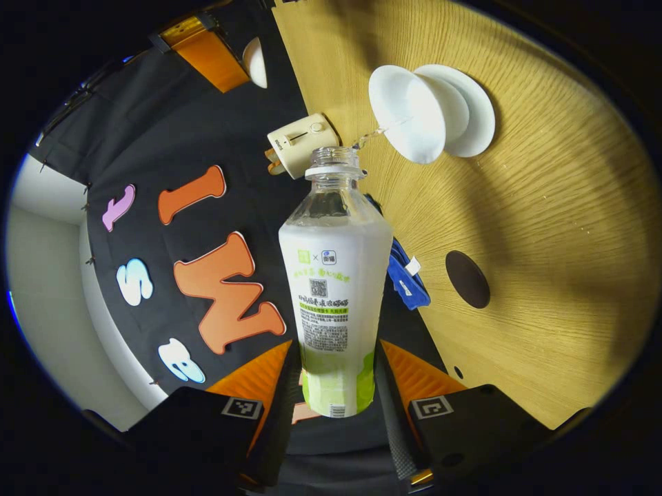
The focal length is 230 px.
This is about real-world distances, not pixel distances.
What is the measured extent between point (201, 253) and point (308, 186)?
16.14 inches

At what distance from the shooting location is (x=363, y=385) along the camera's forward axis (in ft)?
0.391

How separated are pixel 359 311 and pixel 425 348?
644 mm

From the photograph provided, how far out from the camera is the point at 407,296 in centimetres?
57.8

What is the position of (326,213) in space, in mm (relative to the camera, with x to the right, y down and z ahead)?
(-2, -18, 101)

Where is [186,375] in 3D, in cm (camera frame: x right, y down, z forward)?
(-59.7, 59.1, 61.0)

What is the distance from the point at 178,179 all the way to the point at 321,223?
2.334ft

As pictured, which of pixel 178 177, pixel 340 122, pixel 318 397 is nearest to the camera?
pixel 318 397

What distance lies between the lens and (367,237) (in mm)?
94

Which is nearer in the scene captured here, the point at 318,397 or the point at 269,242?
the point at 318,397

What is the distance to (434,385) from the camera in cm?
8.0

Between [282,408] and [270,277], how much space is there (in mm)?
550

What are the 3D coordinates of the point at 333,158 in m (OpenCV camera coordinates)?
(0.001, -0.053, 0.107)

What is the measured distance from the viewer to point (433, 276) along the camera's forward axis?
38.9 cm

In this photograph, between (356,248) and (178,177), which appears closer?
(356,248)

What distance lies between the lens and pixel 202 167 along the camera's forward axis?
1.857 feet

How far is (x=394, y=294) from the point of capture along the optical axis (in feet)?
1.955

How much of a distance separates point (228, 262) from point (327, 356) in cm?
58.1

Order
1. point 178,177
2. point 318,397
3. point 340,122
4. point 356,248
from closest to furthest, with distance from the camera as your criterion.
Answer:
point 356,248, point 318,397, point 340,122, point 178,177

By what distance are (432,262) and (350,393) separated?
309mm

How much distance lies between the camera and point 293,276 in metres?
0.106

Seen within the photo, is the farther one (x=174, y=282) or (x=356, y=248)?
(x=174, y=282)

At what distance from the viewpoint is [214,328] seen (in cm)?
59.3
